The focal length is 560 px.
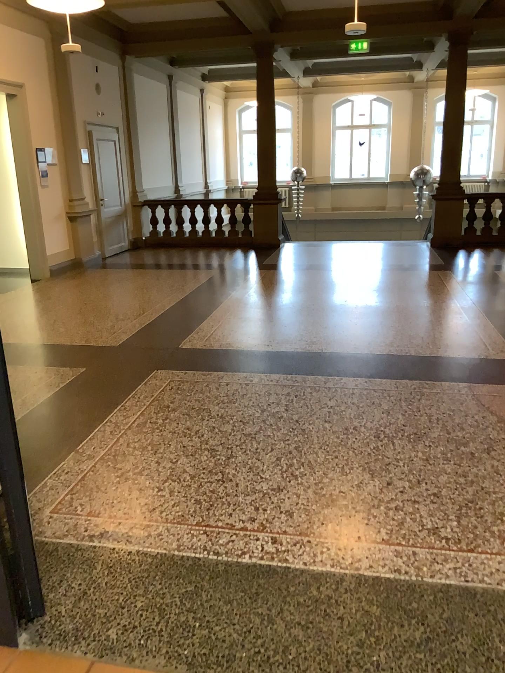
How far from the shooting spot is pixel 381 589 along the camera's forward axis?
2.04 metres

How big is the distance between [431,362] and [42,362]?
3.04 metres

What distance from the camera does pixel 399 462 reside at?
9.39 ft

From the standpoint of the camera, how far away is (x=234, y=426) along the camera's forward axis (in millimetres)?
3324

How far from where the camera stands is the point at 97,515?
8.20ft

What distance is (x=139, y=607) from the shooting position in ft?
6.43

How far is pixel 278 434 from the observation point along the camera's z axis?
322 cm

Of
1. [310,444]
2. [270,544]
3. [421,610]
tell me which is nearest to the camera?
[421,610]

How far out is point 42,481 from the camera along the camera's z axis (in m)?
2.83

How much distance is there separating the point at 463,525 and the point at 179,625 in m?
1.24

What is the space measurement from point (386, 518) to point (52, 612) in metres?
1.37

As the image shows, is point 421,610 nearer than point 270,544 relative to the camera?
Yes

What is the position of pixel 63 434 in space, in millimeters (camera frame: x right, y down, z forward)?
(-1109, 617, 3295)

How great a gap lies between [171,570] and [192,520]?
1.02 ft

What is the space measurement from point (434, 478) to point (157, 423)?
1.60 m

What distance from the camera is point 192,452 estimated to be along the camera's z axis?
303cm

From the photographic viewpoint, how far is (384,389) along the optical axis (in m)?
3.82

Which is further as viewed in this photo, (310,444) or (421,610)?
(310,444)

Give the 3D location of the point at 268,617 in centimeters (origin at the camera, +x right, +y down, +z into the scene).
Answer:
(6, 98, 191)

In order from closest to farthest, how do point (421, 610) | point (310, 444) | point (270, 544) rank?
point (421, 610)
point (270, 544)
point (310, 444)

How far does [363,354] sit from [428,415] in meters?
1.14

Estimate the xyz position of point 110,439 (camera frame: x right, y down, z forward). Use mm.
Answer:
(-807, 630, 3203)
